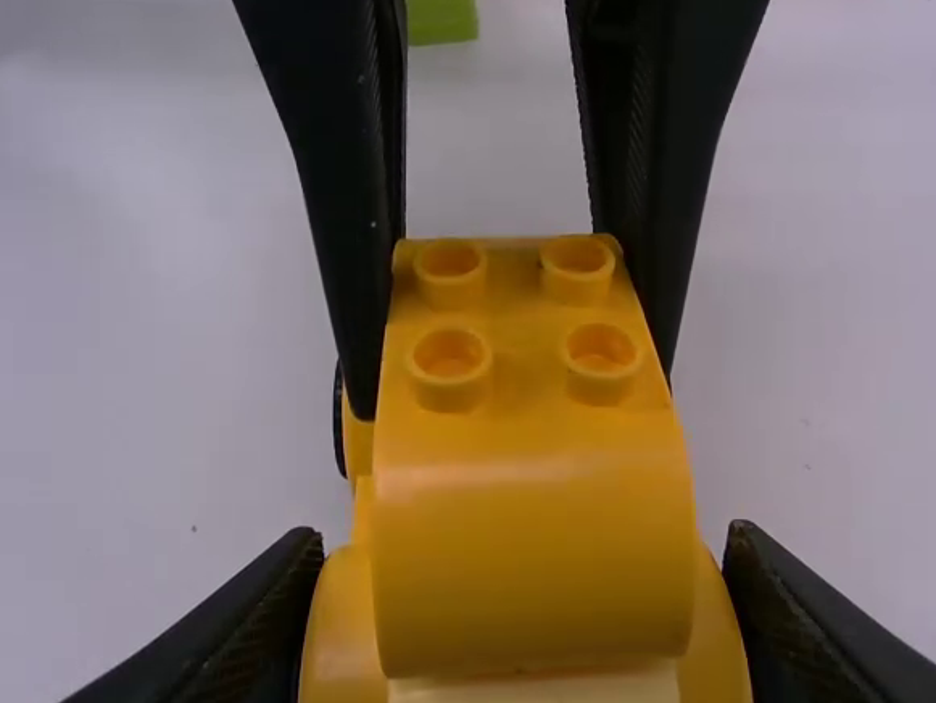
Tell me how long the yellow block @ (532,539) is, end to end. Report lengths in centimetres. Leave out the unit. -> 5.4
